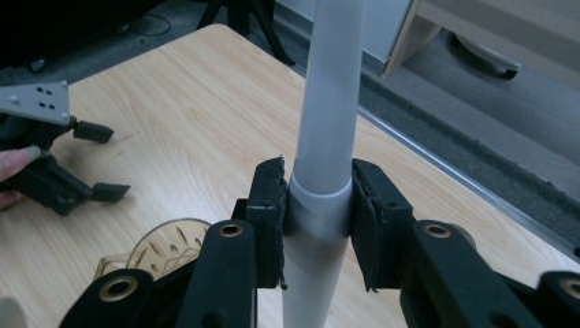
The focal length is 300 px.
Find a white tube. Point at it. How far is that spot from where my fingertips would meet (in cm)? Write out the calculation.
Where the fingertips would meet: at (313, 181), depth ~ 11.2 cm
White tube: at (328, 116), depth ~ 7.7 cm
Ahead = object depth - fingertip depth = 7.7 - 11.2 = -3.5 cm
Right of the fingertips ~ 0.1 cm
Down from the fingertips ~ -1.9 cm
Distance = sqrt(ahead**2 + right**2 + down**2) = sqrt((-3.5)**2 + 0.1**2 + (-1.9)**2) = 4.0 cm
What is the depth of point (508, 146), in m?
1.26
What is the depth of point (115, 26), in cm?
138.9
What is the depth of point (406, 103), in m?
1.37
